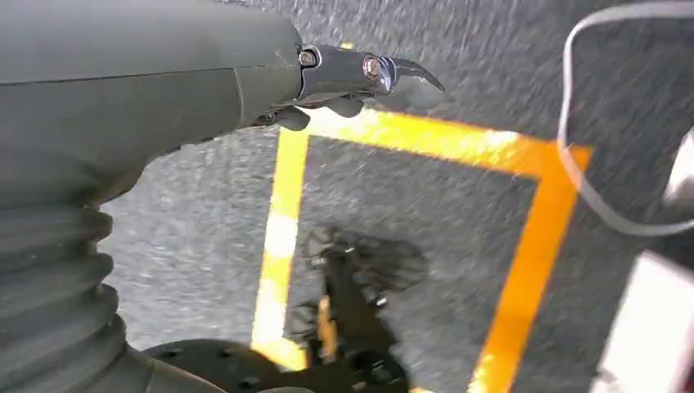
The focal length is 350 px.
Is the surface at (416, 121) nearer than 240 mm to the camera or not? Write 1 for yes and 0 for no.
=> 0
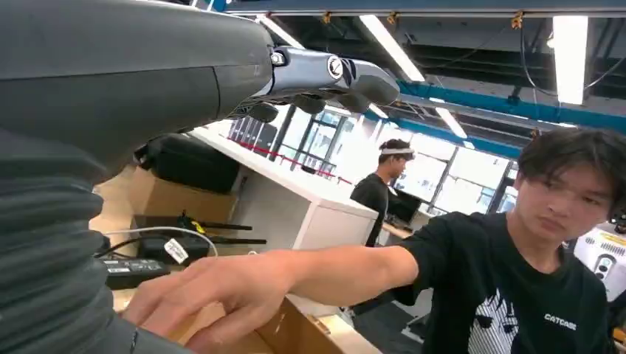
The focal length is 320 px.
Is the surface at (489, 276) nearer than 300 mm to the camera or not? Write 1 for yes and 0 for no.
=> 0
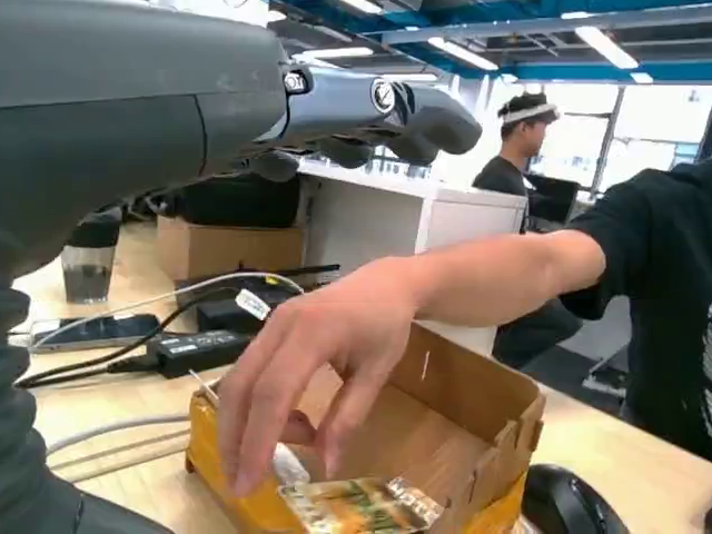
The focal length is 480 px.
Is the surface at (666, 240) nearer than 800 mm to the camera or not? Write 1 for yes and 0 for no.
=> 1
